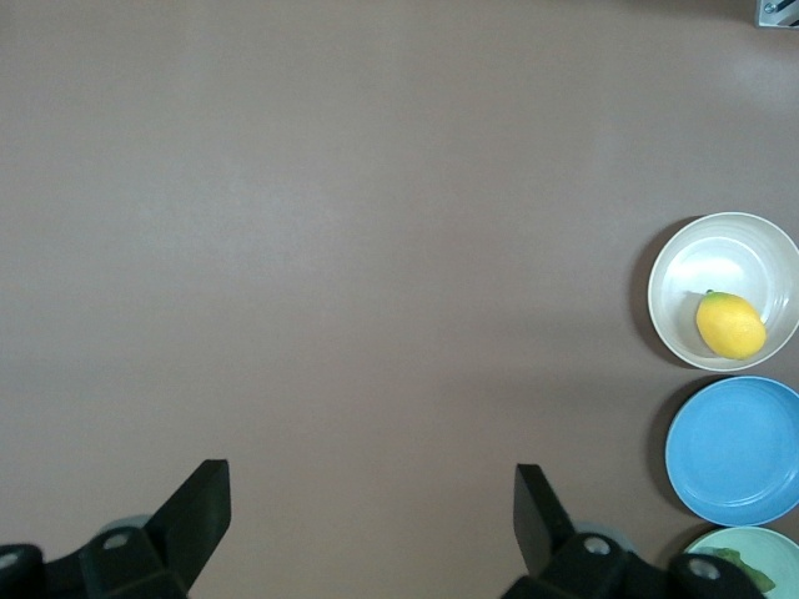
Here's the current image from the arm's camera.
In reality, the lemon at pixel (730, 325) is 3.4 in wide.
